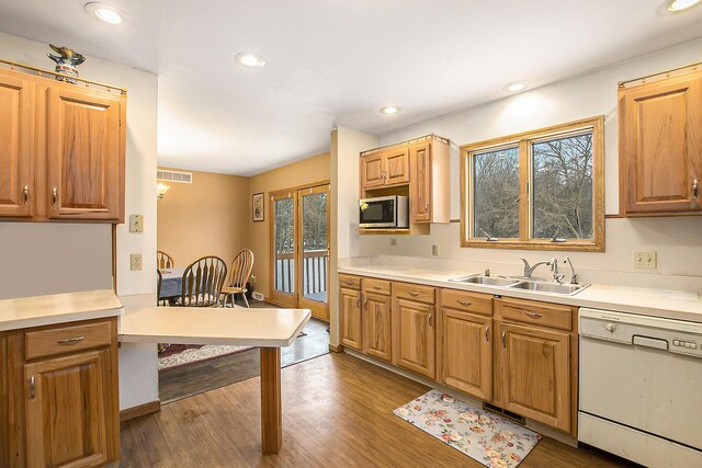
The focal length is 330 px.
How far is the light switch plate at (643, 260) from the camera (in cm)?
219.1
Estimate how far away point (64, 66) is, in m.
1.965
